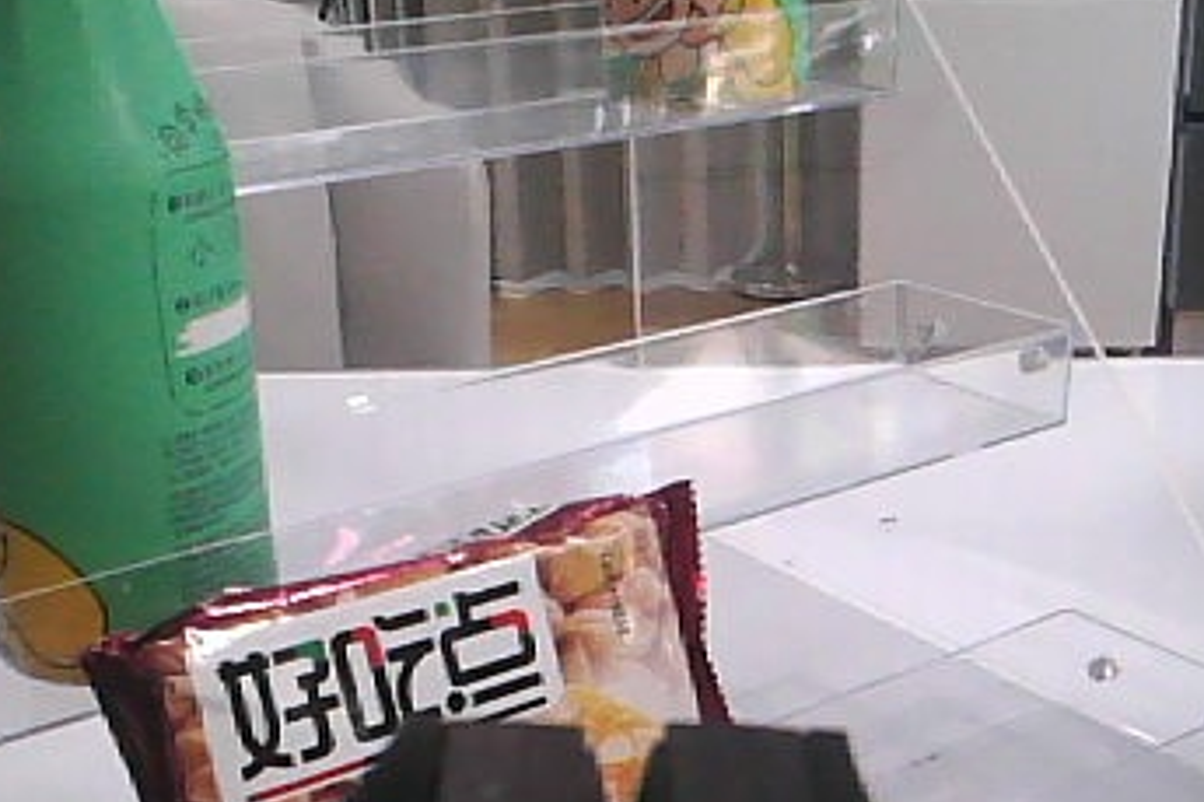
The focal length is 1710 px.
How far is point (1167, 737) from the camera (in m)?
0.535
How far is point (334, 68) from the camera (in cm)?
44.1
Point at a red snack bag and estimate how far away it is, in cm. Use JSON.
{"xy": [253, 705], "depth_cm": 34.3}
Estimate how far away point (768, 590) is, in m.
0.656
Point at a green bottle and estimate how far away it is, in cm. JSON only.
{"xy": [75, 180], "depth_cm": 34.3}
